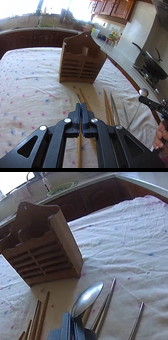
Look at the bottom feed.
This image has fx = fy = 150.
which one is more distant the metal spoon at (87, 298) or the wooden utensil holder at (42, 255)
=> The wooden utensil holder
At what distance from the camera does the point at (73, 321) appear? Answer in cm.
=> 10 centimetres
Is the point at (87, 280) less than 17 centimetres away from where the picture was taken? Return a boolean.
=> False
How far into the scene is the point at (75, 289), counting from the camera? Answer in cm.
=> 29 centimetres
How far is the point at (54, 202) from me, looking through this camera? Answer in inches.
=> 51 inches
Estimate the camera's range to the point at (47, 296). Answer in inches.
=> 12 inches
